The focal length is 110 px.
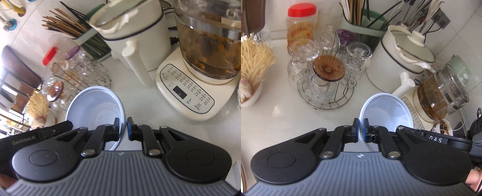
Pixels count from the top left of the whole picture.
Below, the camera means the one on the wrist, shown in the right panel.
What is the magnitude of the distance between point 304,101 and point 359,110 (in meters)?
0.155

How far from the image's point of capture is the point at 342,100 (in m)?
0.311

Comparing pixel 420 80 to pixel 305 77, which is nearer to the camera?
pixel 305 77

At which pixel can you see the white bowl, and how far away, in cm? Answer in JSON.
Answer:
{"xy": [386, 111], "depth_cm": 21.6}

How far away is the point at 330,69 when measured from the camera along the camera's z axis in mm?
184

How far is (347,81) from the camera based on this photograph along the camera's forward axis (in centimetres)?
28.7

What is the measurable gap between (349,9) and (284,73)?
10.45 inches

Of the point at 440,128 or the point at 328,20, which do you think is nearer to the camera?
the point at 328,20

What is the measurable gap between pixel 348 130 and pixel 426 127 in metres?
0.346

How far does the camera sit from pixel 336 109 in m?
0.295

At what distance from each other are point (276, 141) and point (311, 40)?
24.0 centimetres

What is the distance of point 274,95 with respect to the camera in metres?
0.240

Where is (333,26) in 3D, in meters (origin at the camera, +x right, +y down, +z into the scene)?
(-0.081, -0.196, 0.277)

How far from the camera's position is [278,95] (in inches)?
9.63

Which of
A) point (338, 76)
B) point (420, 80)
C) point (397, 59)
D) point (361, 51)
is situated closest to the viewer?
point (338, 76)

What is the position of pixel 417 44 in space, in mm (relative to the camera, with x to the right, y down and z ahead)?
(160, -144, 270)

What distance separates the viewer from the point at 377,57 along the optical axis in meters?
0.328

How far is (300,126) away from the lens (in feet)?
0.773

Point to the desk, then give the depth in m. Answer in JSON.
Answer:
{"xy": [278, 114], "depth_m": 0.224}
